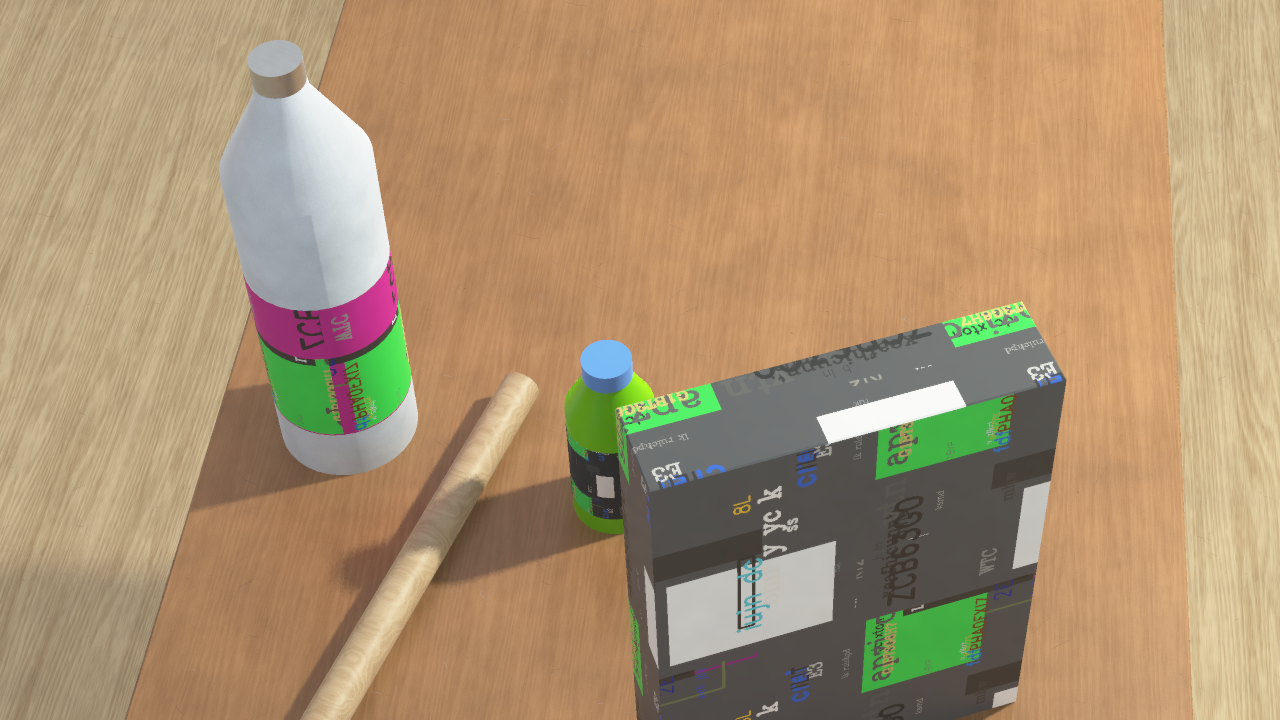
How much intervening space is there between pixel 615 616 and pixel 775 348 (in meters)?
0.234

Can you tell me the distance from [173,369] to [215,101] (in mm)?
473

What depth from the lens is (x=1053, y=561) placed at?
4.599 feet

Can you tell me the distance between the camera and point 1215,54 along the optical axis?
309.0 centimetres

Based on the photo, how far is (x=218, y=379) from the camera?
277.8cm

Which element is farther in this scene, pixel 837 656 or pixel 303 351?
pixel 303 351

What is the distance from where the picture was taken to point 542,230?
5.249 ft

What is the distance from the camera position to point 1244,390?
8.888ft

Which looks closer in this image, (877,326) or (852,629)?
(852,629)

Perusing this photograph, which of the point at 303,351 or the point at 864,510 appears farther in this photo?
the point at 303,351

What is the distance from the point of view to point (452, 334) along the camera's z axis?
1540mm

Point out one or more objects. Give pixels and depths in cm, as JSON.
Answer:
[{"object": "bottle", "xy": [318, 270], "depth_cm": 132.4}]

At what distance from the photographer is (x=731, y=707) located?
4.092ft

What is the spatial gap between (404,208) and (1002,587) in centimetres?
56.8

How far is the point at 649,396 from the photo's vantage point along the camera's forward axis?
137.0 centimetres

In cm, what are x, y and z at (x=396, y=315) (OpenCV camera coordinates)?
(-14.8, -2.7, 140.6)

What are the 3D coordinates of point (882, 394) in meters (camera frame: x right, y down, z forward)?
(0.117, 0.017, 1.118)

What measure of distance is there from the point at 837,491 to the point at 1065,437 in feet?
1.232
